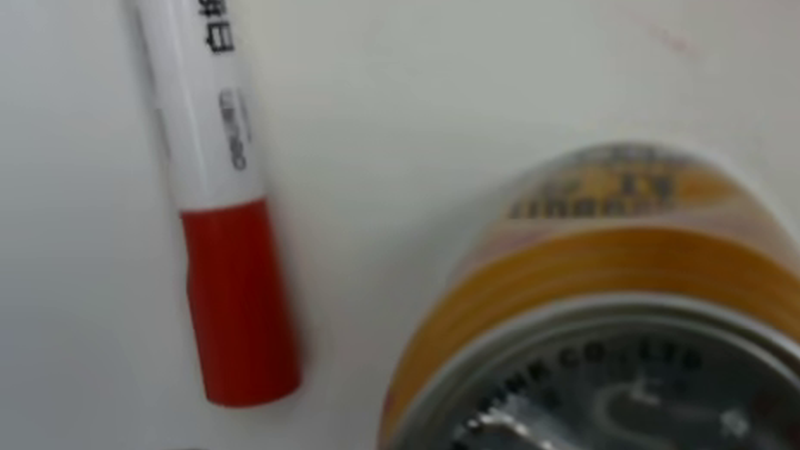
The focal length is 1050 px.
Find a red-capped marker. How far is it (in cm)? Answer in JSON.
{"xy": [199, 107], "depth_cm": 20.2}
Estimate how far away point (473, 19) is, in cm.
20.4
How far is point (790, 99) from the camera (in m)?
0.198
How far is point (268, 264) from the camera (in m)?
0.210
